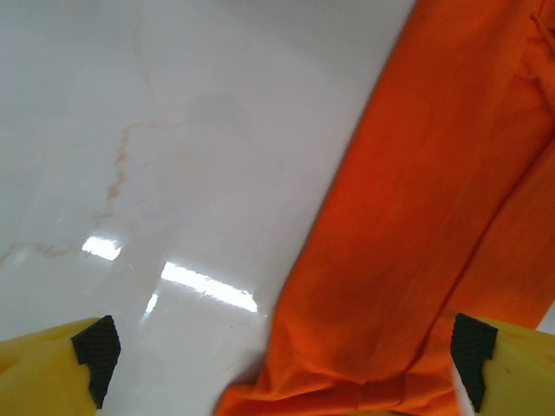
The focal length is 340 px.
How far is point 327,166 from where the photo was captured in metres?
0.232

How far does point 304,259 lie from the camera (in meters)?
0.244

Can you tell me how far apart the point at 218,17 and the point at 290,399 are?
0.283 meters

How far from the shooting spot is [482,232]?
0.866ft

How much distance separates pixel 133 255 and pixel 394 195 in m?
0.183

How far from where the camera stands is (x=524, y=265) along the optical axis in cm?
28.1

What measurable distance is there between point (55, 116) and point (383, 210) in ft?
0.710

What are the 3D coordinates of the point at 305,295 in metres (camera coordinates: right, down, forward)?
(0.020, 0.065, 0.252)

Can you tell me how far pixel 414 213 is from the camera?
249 millimetres

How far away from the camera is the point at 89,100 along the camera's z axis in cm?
19.5

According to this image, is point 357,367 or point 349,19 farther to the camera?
point 357,367

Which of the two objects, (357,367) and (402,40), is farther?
(357,367)

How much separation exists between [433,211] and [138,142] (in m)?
0.209

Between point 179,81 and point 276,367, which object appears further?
point 276,367

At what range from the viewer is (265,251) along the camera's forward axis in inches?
9.50

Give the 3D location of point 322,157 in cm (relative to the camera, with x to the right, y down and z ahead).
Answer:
(3.0, -3.4, 23.0)

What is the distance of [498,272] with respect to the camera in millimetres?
278
